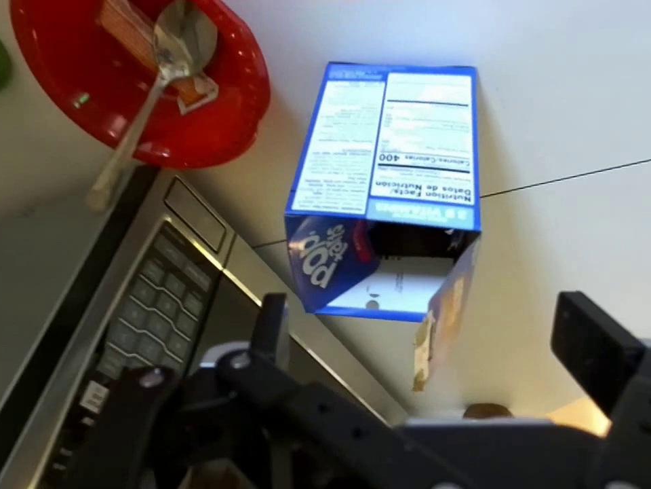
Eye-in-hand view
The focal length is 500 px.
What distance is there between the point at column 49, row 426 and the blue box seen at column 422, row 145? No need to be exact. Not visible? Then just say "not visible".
247 mm

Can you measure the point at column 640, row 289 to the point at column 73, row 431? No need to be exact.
460 mm

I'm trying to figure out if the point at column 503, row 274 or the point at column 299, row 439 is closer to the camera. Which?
the point at column 299, row 439

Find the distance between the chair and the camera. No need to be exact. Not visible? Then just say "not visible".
not visible

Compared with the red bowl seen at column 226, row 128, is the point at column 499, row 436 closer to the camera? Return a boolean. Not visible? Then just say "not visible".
true

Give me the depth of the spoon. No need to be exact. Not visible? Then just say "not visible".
336 mm

